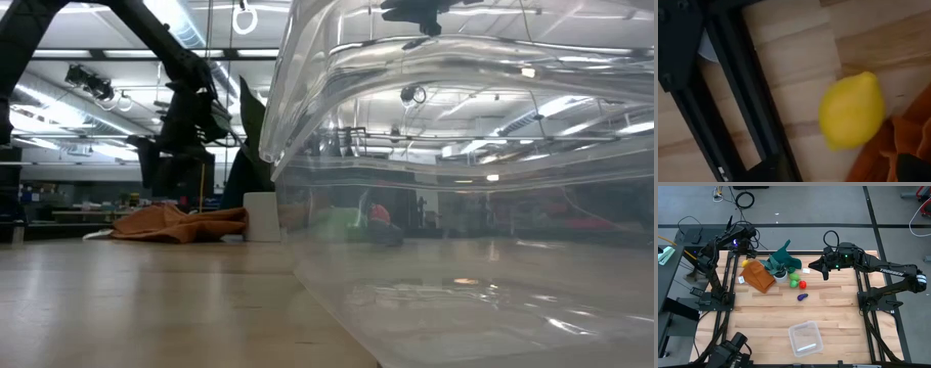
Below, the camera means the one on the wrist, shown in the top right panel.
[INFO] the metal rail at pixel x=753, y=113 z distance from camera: 18.7 centimetres
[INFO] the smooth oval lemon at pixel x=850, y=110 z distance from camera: 14.8 centimetres
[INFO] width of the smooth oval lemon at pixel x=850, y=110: 4.3 centimetres
